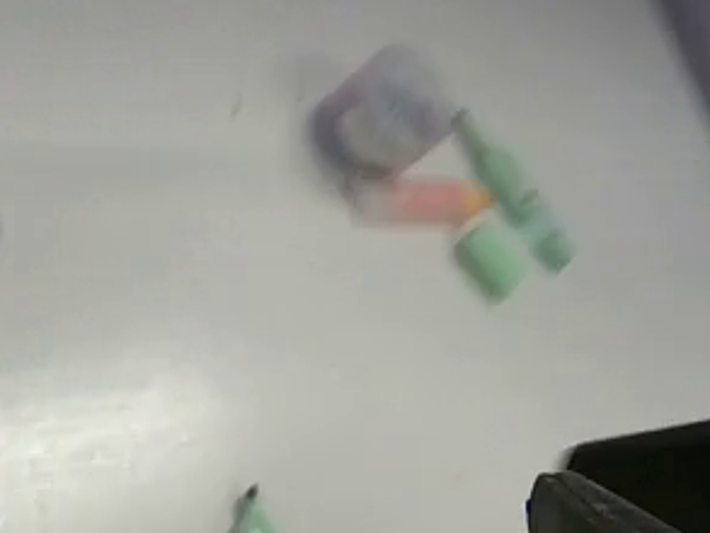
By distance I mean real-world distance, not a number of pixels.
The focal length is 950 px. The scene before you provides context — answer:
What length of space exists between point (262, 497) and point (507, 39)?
39.5 centimetres

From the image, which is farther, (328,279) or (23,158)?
(328,279)

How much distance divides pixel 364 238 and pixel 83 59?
170mm

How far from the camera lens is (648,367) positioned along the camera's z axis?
24.19 inches

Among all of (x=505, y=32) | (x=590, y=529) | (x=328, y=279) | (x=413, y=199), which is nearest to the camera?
(x=590, y=529)

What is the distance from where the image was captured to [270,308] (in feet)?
1.52

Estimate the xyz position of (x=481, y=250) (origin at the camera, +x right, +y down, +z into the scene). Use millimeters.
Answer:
(71, -8, 554)

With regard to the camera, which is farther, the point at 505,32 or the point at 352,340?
the point at 505,32

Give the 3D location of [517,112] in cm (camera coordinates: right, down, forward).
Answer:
(10.6, -9.9, 64.9)

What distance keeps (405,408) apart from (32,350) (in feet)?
0.63

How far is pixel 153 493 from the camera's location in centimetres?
38.8

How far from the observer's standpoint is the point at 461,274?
0.55 metres

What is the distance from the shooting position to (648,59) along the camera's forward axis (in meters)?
0.78

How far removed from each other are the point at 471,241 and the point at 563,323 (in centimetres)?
8.2

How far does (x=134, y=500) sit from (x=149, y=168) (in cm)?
16.4

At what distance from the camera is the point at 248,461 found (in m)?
0.42

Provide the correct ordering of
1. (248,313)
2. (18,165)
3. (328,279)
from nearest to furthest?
(18,165)
(248,313)
(328,279)

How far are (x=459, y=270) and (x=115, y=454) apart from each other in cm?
24.2

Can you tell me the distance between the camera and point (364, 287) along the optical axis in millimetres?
506

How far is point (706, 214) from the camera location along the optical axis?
2.403 feet

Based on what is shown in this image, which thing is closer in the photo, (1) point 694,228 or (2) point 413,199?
(2) point 413,199

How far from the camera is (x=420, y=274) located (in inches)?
20.98

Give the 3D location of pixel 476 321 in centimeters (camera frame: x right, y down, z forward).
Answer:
(6.8, 3.2, 54.2)
